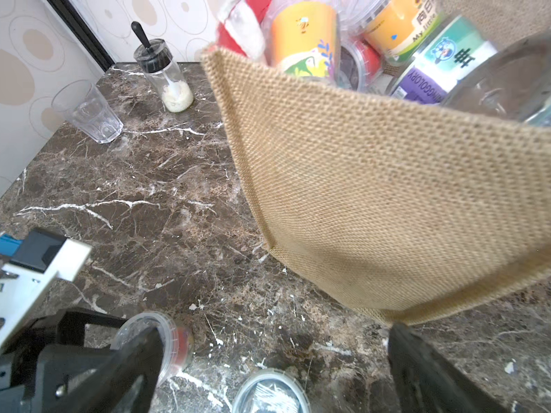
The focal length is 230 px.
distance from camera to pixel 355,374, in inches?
9.7
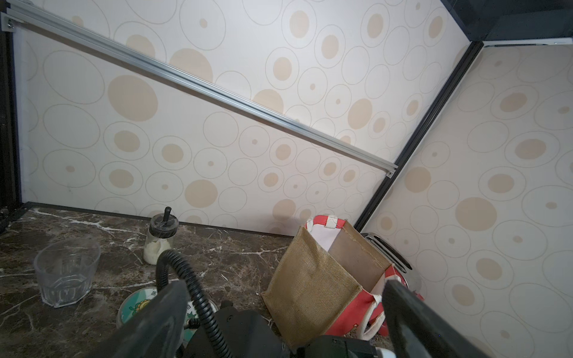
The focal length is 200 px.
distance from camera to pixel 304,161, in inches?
30.4
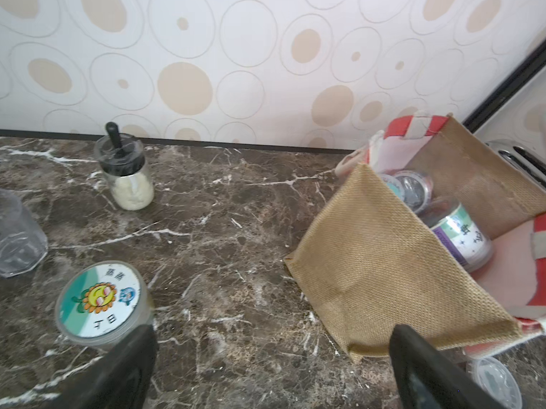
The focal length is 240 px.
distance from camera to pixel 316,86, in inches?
21.0
